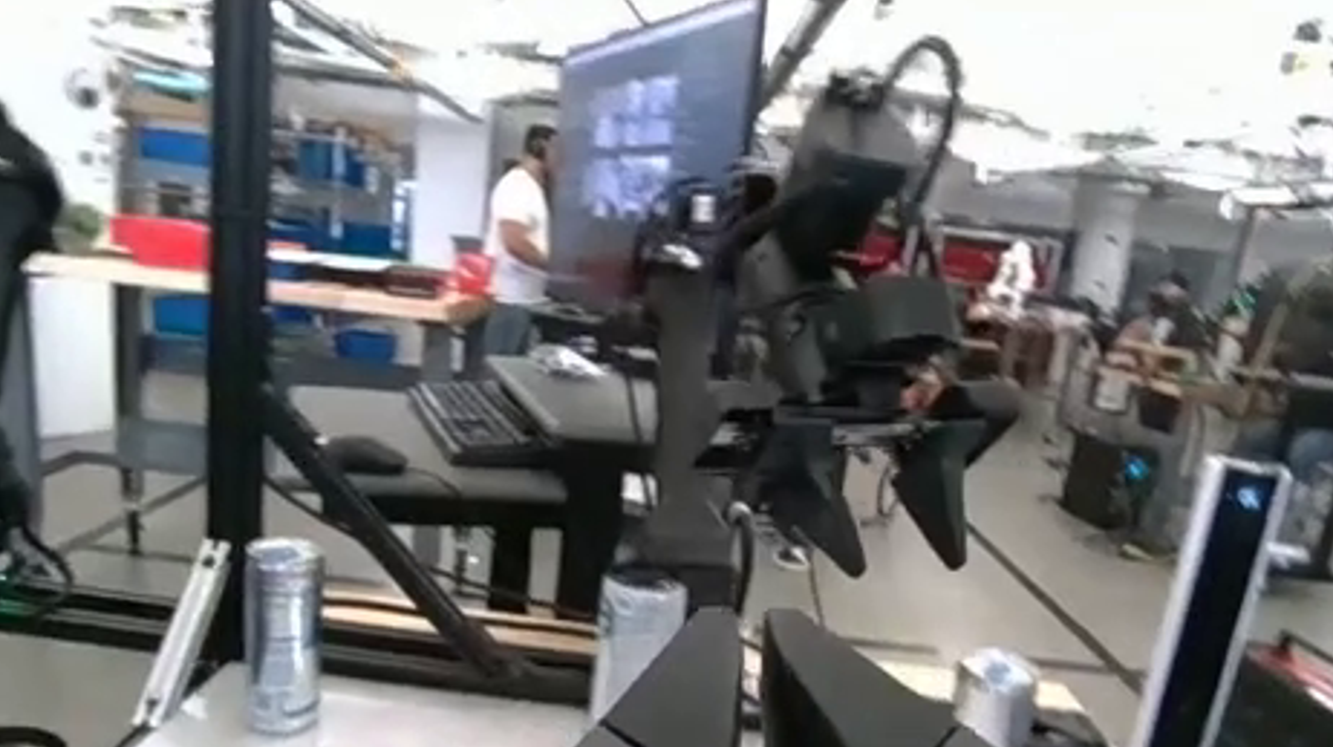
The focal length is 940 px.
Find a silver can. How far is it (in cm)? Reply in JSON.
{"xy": [993, 676], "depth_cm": 61.3}
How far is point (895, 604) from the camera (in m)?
3.561
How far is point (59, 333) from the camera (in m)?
3.033
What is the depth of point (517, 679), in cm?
77.3
